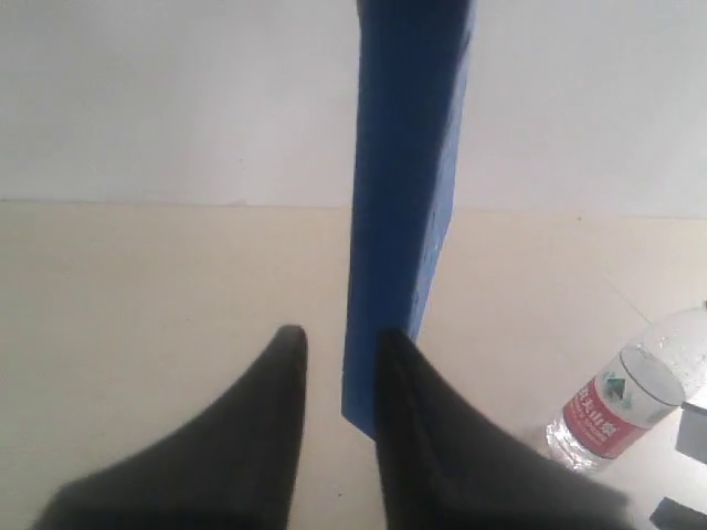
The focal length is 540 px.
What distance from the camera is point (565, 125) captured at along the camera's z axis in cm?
77.7

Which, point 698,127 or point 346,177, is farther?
point 698,127

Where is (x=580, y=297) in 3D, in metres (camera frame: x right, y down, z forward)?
(0.341, 0.085, 0.814)

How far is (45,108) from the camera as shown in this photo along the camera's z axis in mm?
482

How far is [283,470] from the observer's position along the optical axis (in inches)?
2.72

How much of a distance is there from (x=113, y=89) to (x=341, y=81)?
0.228 meters

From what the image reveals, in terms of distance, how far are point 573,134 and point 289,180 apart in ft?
1.414

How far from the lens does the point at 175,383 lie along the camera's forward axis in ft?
1.515

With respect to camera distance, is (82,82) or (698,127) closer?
(82,82)

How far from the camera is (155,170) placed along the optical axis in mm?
573

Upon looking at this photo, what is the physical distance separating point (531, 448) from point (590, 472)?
59 mm

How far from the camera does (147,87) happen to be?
0.506 metres

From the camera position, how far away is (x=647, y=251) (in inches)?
41.02

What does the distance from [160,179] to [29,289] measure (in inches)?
6.59

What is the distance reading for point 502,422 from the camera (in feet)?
1.828

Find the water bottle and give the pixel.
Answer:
(619,403)

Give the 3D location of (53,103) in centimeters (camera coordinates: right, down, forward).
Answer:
(-26.0, -12.0, 48.0)

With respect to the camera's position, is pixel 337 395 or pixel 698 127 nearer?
pixel 337 395
